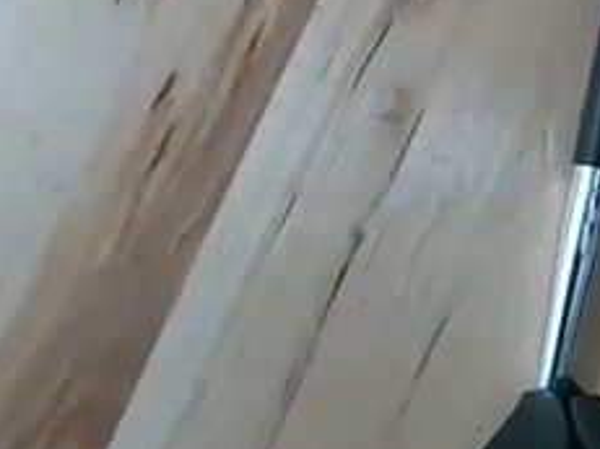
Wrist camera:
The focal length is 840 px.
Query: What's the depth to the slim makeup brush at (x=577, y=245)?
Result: It's roughly 0.106 m from the lens.
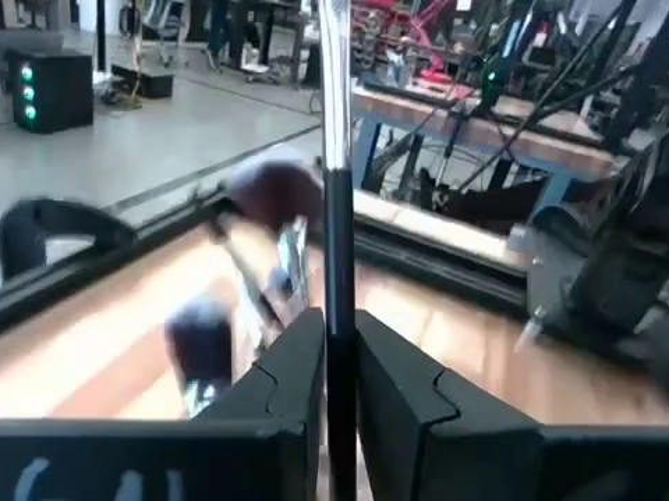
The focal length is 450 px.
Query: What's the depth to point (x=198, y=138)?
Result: It's roughly 3.252 m from the lens.
